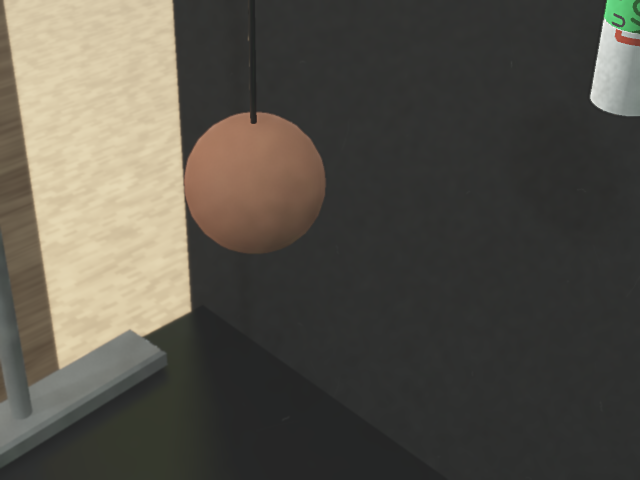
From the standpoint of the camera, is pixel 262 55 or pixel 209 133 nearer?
pixel 209 133

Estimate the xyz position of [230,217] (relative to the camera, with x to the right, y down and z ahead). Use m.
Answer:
(-0.026, -0.006, 0.310)

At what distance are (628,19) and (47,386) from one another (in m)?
0.40

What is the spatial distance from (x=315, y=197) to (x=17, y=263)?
0.54 meters

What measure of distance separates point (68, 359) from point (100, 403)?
1.03 metres

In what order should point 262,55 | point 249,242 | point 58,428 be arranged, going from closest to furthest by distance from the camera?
point 249,242 < point 262,55 < point 58,428

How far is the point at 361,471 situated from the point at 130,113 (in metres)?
1.75

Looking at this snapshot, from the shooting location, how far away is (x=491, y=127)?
0.41 m

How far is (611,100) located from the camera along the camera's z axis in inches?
8.79

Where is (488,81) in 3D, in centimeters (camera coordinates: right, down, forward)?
(6.3, -5.9, 40.1)

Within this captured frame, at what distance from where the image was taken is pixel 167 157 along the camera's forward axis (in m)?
2.03

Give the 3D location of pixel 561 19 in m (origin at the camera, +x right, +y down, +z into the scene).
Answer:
(0.082, -0.075, 0.366)

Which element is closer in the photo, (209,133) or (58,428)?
(209,133)

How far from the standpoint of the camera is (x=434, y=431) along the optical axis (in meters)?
0.51

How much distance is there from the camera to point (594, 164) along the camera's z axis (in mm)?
379

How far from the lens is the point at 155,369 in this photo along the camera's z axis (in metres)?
0.57

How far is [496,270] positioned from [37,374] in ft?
1.74

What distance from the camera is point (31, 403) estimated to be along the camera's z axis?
0.53 m

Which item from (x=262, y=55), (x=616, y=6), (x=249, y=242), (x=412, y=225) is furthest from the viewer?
(x=262, y=55)

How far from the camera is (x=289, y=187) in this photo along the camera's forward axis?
1.015 ft

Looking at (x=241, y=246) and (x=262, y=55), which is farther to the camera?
(x=262, y=55)

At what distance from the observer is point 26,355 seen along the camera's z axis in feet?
2.78
